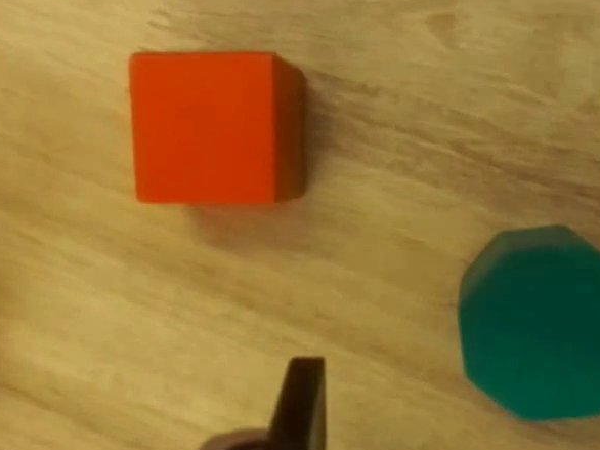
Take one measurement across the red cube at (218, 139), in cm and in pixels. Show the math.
Physical size ~ 3.2 cm
Edges: (218, 52), (218, 204)
Size in pixels = 204 - 52 = 152 px
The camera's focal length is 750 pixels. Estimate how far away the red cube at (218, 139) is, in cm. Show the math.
Distance from the camera = focal length * physical size / size in pixels = 750 * 3.2 / 152 = 15.8 cm
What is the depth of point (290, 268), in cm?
19.5
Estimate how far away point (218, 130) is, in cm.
16.1
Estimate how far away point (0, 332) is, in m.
0.21
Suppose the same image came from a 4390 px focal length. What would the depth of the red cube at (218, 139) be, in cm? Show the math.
Distance from the camera = focal length * physical size / size in pixels = 4390 * 3.2 / 152 = 92.4 cm
